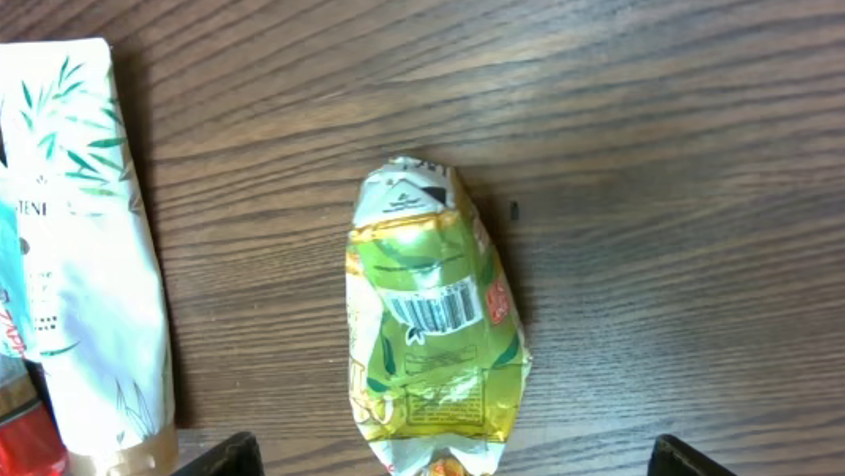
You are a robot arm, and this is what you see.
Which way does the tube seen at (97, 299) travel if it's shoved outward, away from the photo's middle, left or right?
left
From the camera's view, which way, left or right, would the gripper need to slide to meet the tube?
left
